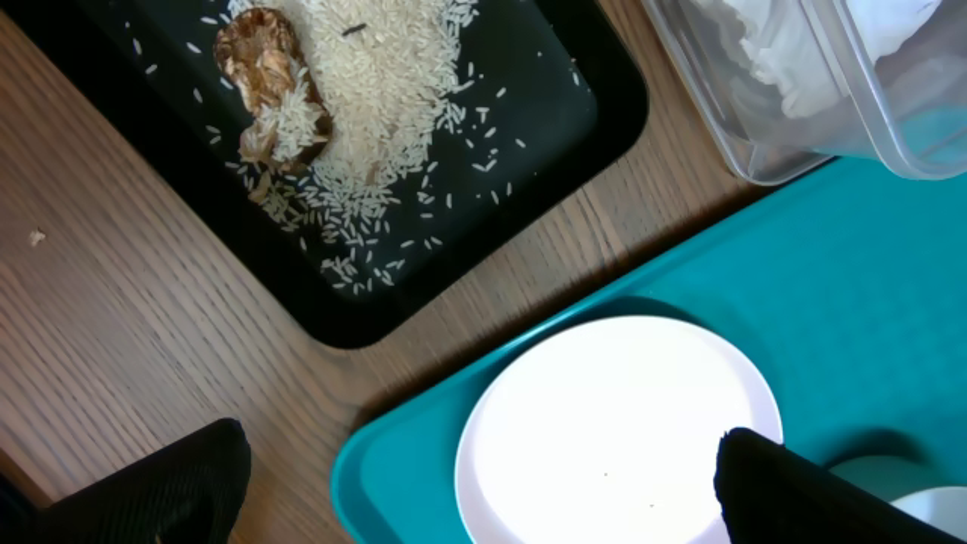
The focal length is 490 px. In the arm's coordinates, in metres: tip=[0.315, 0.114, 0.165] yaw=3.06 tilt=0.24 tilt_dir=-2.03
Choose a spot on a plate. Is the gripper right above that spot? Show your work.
Plate: pixel (605, 431)
Where the gripper would land: (456, 269)
Error right in the image ≈ 0.088 m
Error up in the image ≈ -0.101 m
Image right, in the arm's axes = (cos(yaw), sin(yaw)) = (cos(3.06), sin(3.06)) = (-0.997, 0.082)
Image up, in the arm's axes = (-sin(yaw), cos(yaw)) = (-0.082, -0.997)
Move = error right · image right + error up · image up = 0.088 · (-0.997, 0.082) + (-0.101) · (-0.082, -0.997) = (-0.079, 0.108) m
Target = tip + move = (0.315, 0.114) + (-0.079, 0.108) = (0.236, 0.222) m
Length of the move = √((-0.079)² + 0.108²) = 0.134 m
Lined up (within 0.02 m)? 0.134 ≥ 0.02, so no
